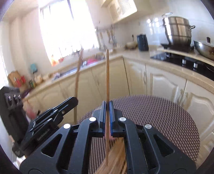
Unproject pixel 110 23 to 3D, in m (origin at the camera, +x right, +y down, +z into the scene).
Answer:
(0.062, -1.151, 1.317)

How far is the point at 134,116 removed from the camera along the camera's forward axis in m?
0.327

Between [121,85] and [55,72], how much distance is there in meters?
1.173

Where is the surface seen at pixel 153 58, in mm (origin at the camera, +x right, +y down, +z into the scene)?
(431, -221, 654)

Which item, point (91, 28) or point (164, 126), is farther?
point (91, 28)

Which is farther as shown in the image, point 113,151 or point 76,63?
point 76,63

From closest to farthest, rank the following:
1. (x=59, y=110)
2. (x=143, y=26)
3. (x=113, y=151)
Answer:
(x=59, y=110), (x=113, y=151), (x=143, y=26)

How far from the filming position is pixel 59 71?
1.317 meters

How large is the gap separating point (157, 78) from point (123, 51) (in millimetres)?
874

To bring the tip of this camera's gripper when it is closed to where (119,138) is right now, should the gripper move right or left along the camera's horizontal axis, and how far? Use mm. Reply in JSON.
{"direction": "right", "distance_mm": 44}

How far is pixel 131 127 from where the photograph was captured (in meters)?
0.064

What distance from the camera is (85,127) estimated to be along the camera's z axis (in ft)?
0.215

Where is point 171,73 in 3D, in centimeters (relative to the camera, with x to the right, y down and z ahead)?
(44.5, -6.1, 44.3)

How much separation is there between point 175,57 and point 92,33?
4.667 feet

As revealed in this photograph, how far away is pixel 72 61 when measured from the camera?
1.374 m

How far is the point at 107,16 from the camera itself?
1240 mm

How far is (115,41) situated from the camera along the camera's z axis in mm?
1486

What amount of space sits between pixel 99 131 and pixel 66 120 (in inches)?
50.71

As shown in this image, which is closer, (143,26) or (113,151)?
(113,151)

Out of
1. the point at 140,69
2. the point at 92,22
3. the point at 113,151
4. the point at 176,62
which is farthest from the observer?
the point at 92,22

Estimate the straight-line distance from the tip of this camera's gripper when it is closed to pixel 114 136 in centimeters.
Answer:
6.4

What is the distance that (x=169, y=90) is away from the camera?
49.7 centimetres

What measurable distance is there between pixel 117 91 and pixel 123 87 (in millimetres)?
107

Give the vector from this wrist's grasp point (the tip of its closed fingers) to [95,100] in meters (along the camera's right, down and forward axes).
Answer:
(-0.172, 0.222, 0.995)

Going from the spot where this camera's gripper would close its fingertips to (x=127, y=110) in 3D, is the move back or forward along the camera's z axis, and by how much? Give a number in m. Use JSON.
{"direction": "forward", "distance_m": 0.238}

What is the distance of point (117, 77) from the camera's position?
3.629ft

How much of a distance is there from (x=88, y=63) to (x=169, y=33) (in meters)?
1.049
